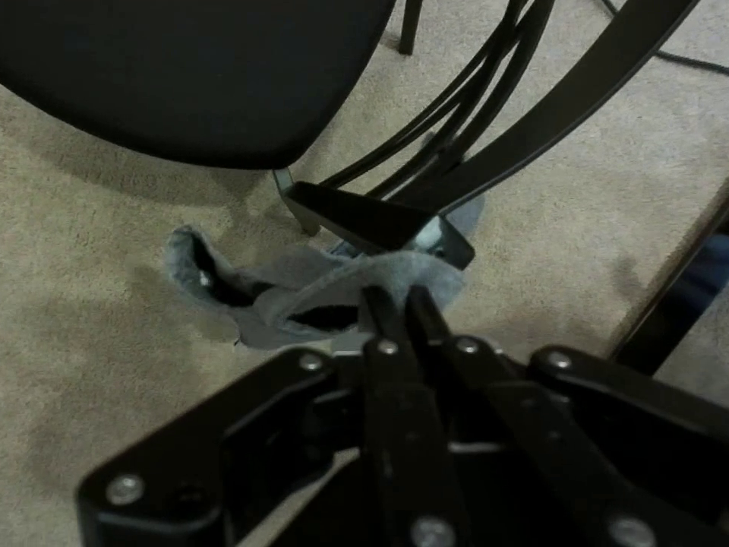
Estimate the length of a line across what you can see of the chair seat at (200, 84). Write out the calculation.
Physical span ≈ 40.1 cm
Edge pixels: (2, 84), (354, 84)
Span in the image = 354 − 2 = 352 px
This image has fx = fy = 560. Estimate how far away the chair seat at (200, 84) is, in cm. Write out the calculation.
Distance from the camera = focal length × physical span ÷ span in the image = 560 × 40.1 ÷ 352 = 63.8 cm
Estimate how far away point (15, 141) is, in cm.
109.3
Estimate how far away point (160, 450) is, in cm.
9.4
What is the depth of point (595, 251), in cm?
109.2
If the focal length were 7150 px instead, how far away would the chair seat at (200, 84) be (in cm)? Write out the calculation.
Distance from the camera = focal length × physical span ÷ span in the image = 7150 × 40.1 ÷ 352 = 814.5 cm
